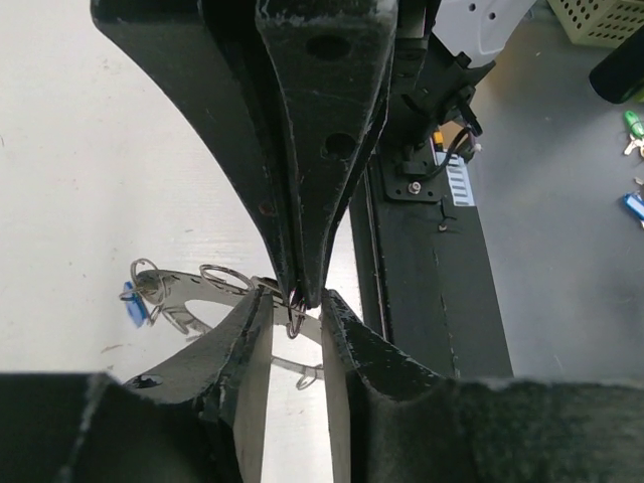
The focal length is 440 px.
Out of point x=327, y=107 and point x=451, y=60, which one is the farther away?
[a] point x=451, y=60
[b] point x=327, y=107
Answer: a
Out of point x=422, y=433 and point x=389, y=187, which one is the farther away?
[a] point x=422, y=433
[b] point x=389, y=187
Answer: b
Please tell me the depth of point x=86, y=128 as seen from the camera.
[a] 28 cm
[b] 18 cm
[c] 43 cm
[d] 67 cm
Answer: c
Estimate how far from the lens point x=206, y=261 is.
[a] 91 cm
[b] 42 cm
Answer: b
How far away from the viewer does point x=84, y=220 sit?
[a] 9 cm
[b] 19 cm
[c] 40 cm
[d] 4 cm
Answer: c
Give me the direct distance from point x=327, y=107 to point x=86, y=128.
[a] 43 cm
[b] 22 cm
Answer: a
